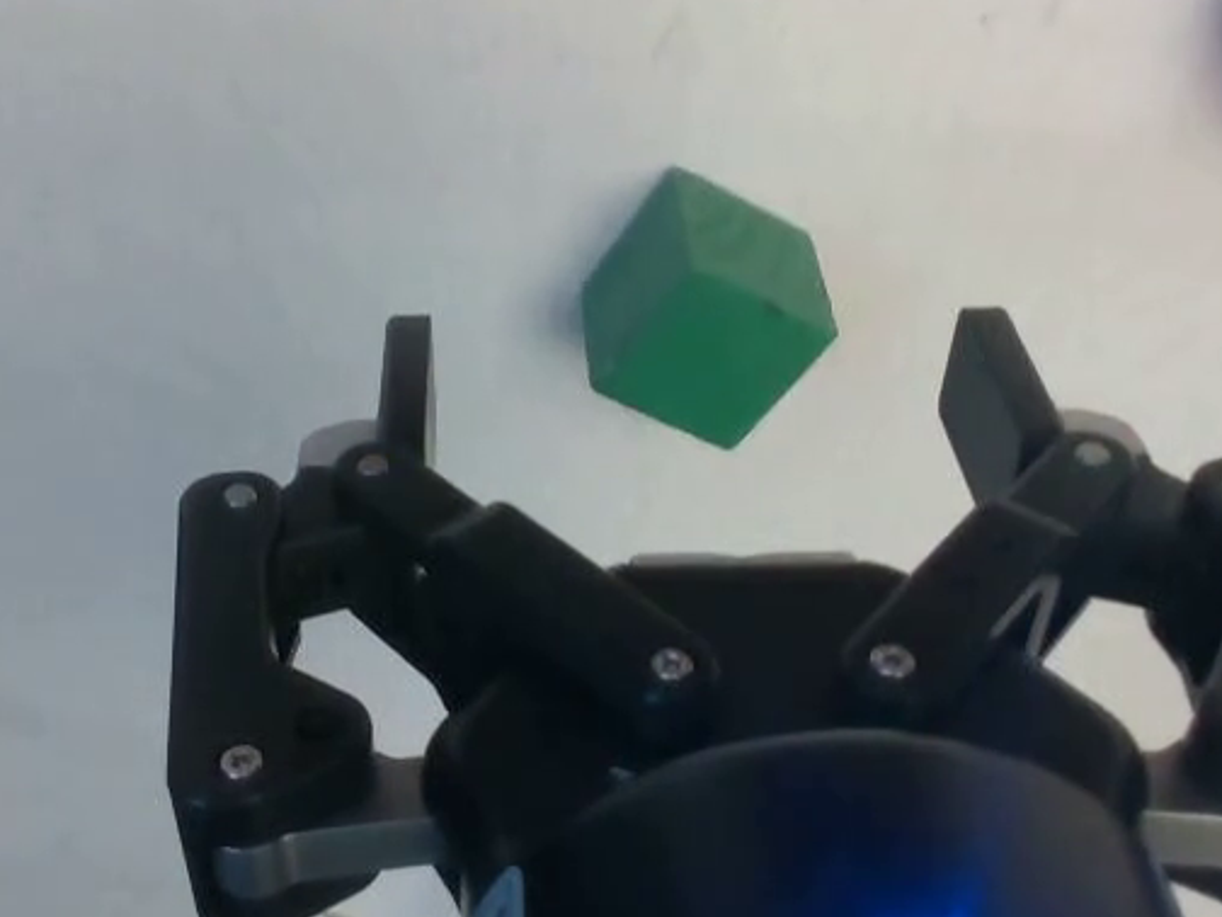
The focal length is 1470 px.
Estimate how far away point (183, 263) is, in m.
0.446
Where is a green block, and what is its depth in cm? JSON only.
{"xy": [706, 309], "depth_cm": 38.9}
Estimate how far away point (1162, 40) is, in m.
0.392
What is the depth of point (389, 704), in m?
0.593
